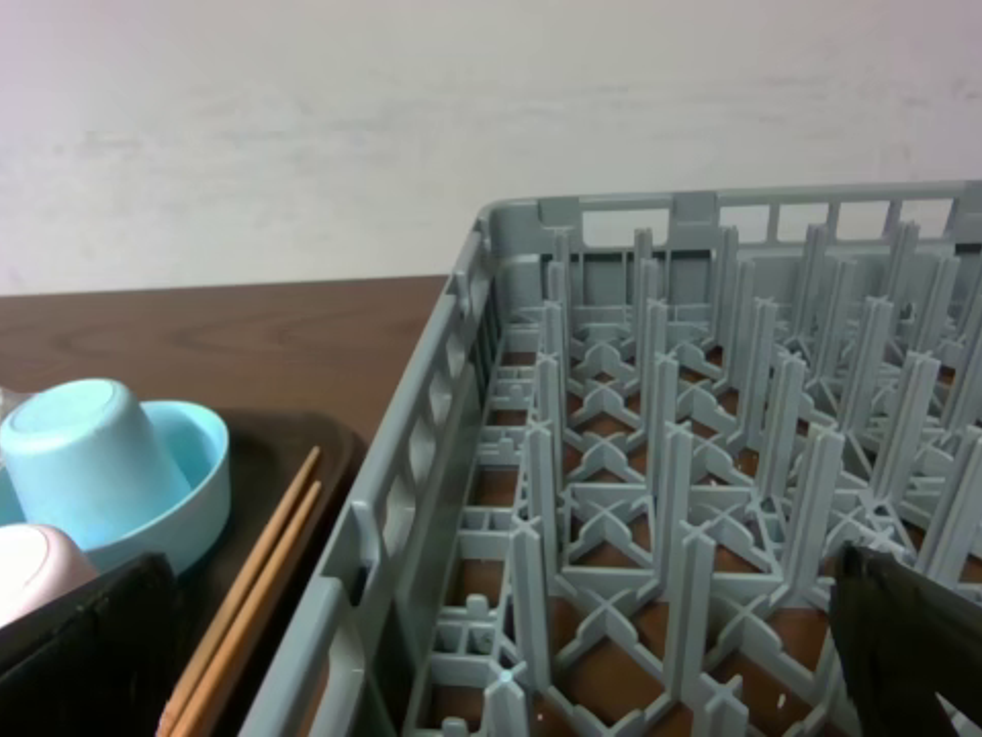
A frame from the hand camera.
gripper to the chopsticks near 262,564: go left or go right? Should be left.
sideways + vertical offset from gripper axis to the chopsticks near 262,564 Move the gripper 11.1cm left and 14.7cm down.
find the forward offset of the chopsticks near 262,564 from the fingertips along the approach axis 17.7cm or so.
